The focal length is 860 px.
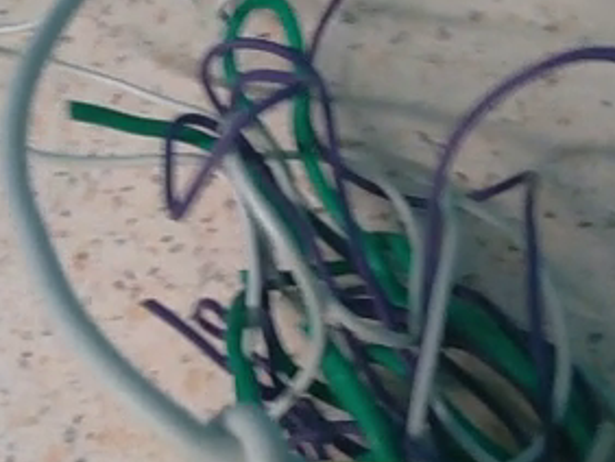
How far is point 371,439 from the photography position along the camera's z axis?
0.14 metres

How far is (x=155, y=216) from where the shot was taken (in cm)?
18.4

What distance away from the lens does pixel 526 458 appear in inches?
5.28

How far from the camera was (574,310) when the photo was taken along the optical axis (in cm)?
14.2

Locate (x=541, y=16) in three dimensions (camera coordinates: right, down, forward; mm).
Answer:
(44, -40, 156)

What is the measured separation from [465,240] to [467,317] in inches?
0.61

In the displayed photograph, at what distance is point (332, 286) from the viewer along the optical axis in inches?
5.97

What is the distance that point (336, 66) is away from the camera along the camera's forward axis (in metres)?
0.17

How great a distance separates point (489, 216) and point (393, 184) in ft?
0.07

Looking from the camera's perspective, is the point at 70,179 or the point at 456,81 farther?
the point at 70,179

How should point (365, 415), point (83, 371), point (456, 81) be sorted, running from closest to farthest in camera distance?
point (365, 415) → point (456, 81) → point (83, 371)

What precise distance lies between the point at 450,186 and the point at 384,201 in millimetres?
13

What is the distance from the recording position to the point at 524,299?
0.15 metres

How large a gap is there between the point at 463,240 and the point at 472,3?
0.05 meters

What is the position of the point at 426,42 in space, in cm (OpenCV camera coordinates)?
(2.3, -3.7, 16.5)

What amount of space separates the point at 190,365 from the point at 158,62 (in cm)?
6.9

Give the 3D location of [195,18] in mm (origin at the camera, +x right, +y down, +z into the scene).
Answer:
(-25, -48, 192)

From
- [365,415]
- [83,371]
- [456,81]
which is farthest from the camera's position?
[83,371]

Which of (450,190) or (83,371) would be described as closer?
(450,190)

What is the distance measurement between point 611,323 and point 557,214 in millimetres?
21

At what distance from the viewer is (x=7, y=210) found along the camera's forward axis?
0.20m

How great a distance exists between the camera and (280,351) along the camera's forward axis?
0.16 m

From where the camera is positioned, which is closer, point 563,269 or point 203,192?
point 563,269
